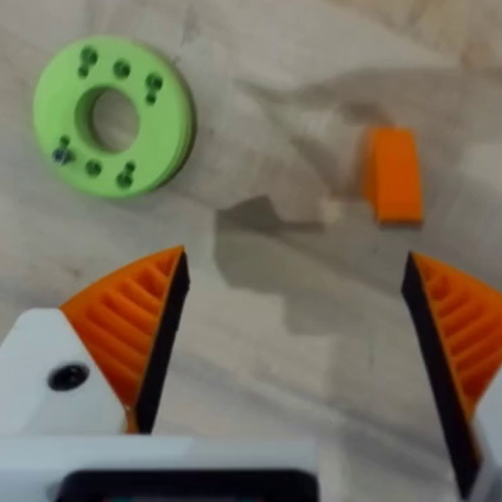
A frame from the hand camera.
How wide is the lime-green disc, for grasping purposes in centimeters? Just the number.
=> 9.0
As seen in the photo, which lies farther from the camera: the lime-green disc or the small orange bar at (392, 176)?
=> lime-green disc
